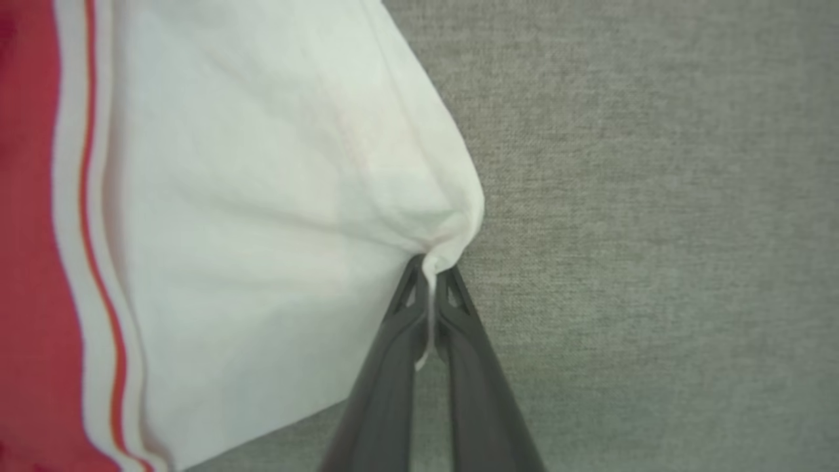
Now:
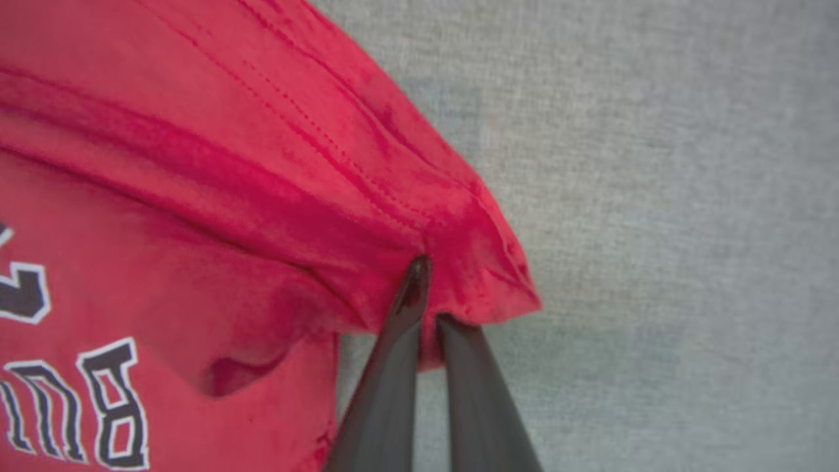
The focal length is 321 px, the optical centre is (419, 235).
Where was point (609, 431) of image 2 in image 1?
[556, 40]
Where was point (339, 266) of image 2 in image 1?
out of view
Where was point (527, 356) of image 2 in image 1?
out of view
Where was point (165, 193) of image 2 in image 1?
out of view
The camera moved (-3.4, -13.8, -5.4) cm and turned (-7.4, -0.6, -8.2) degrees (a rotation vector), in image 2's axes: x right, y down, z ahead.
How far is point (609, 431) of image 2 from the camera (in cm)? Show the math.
In image 1: (556, 40)
Lens distortion: small
Without the rotation = (556, 40) rotated by (7.4, 0.6, 8.2) degrees = (605, 2)
Disparity in y = 2 - 431 = -429 px
Pixels from centre = 2 - 235 = -233 px
Depth = (focal length × move down - pixels from centre × move ahead) / disparity = (321 × (-13.8) - (-233) × (-5.4)) / (-429) = (-4429.8 - 1258.2) / (-429) = -5688 / (-429) = 13.3 cm
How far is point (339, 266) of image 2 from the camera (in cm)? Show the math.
In image 1: out of view, so can't triangulate
Estimated depth ≈ 10.6 cm
